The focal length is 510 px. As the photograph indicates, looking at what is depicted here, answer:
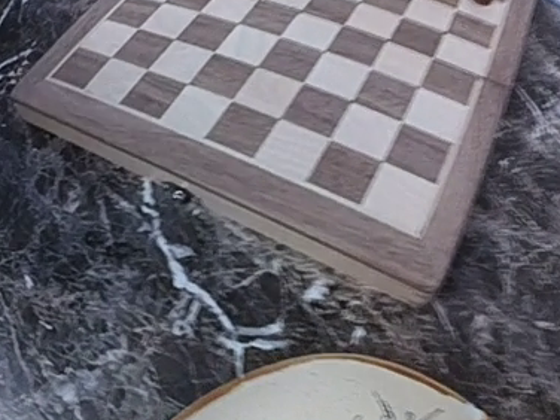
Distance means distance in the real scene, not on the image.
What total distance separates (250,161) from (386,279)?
0.092m

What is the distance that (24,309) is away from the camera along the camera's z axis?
254 mm

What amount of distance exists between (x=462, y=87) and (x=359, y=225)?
116 mm

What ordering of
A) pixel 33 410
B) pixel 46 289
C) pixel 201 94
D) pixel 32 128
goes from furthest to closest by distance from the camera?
pixel 32 128 > pixel 201 94 > pixel 46 289 > pixel 33 410

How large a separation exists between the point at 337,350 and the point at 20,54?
321 mm

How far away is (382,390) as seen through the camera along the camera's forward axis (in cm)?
21.3

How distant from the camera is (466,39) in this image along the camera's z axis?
0.309 meters

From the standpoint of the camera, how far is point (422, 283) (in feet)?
0.760

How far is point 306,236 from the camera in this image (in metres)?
0.247

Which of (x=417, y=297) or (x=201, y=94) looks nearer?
(x=417, y=297)

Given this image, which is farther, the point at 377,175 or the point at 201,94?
the point at 201,94

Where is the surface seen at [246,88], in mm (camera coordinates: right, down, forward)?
(-19, -70, 291)

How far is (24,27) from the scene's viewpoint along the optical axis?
37.0 cm

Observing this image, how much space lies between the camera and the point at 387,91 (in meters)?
0.287

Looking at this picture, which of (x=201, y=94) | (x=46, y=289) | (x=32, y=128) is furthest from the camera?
(x=32, y=128)

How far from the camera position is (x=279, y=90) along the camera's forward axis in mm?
289

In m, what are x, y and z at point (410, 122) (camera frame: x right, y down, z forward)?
(0.073, -0.049, 0.276)

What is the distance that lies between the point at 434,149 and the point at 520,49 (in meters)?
0.115

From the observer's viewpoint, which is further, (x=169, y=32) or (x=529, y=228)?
(x=169, y=32)

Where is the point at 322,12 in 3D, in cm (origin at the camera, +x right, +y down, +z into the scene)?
(2.9, -13.1, 32.2)

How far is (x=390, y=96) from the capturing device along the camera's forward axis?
0.938 feet

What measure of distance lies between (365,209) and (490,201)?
0.085 metres

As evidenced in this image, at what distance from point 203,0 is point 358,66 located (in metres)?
0.121
